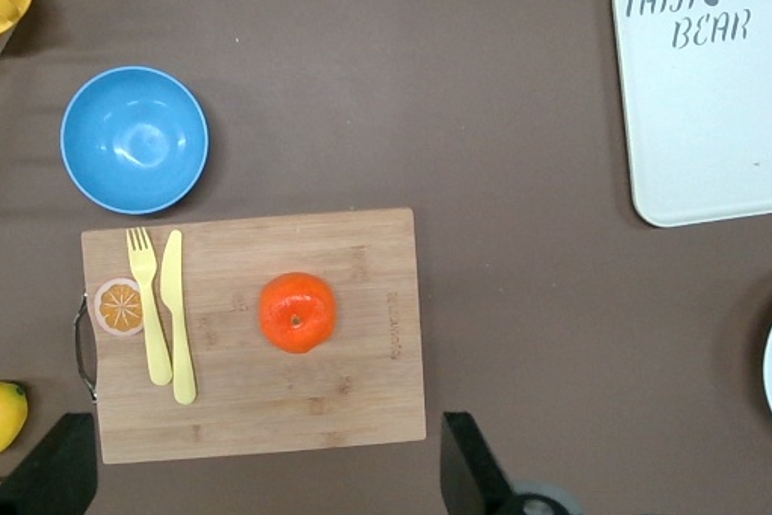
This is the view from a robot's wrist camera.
**Question:** If the wooden cutting board at [351, 393] moves right, does it get farther from the gripper? Return a boolean.
**Answer:** true

**Question:** Tell me the move, in the camera's own directions (left/right, up/down, forward/back), that brings the wooden cutting board at [351, 393] to where the orange at [296, 302] is. (in m)
**Answer:** left by 0.054 meters / up by 0.102 meters / back by 0.063 meters

